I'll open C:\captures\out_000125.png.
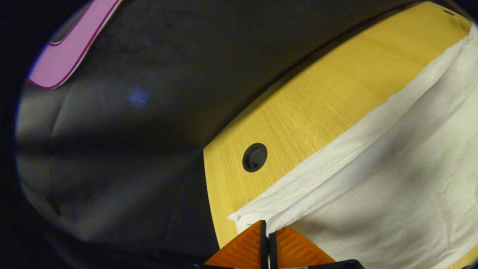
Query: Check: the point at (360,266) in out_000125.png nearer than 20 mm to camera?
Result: no
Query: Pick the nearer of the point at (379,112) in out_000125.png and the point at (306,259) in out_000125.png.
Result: the point at (306,259) in out_000125.png
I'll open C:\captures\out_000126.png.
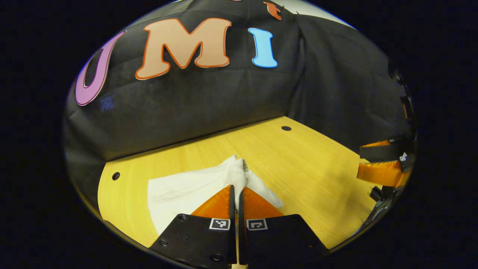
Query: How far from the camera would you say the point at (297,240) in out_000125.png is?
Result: 88 mm
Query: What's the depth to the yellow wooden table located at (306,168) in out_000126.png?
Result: 309 mm
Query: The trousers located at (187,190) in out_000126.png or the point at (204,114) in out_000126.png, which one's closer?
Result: the trousers located at (187,190) in out_000126.png
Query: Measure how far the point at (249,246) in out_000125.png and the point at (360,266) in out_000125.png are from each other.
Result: 68 mm
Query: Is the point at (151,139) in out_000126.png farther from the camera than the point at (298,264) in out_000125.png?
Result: yes
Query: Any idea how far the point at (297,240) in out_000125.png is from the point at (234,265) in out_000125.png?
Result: 48 mm
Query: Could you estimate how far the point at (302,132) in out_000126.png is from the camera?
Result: 511 mm
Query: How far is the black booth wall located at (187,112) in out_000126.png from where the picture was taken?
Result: 403 mm
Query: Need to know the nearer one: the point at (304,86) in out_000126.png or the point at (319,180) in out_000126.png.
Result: the point at (319,180) in out_000126.png
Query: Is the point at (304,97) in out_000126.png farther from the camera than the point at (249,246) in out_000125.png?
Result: yes
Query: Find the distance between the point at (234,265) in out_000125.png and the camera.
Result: 66 mm
